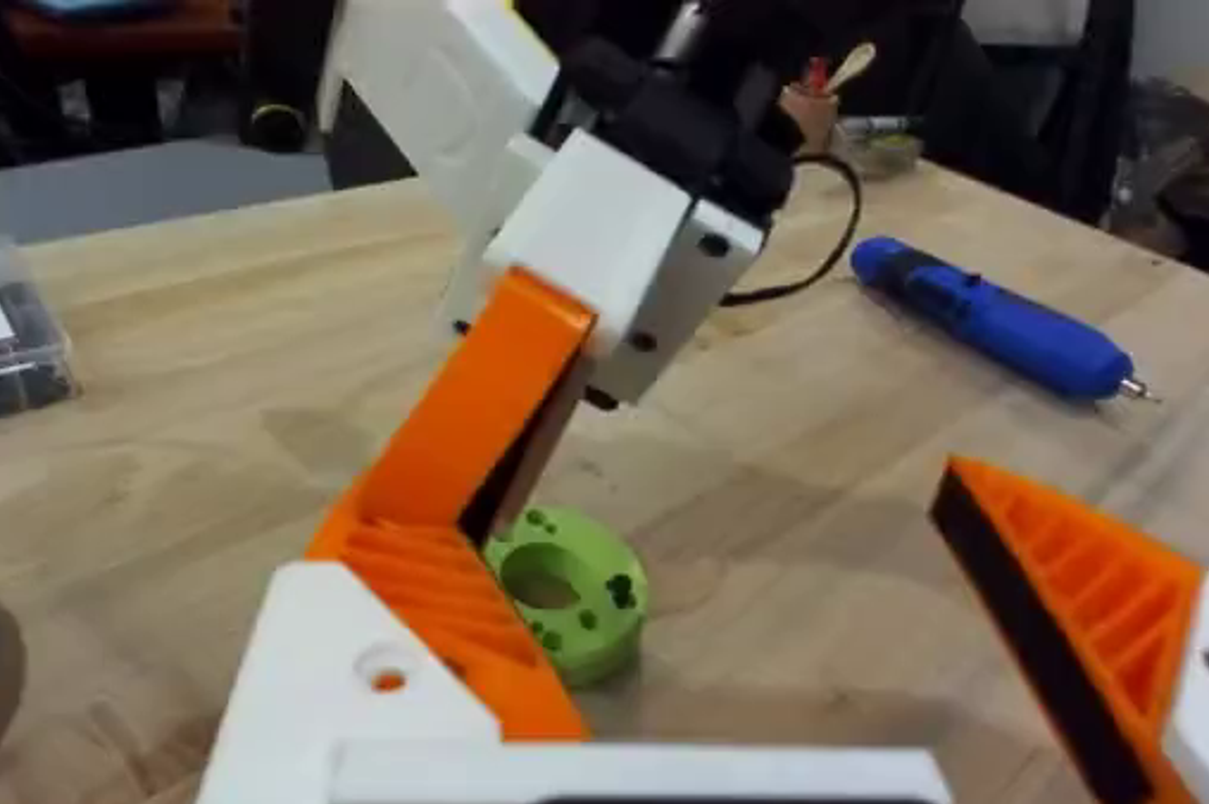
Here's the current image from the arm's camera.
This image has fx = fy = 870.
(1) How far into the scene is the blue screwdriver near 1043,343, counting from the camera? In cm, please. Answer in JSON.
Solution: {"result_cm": 56}
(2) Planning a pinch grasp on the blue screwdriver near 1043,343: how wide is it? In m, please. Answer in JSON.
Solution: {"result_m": 0.04}
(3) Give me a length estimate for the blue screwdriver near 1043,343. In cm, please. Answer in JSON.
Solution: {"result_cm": 22}
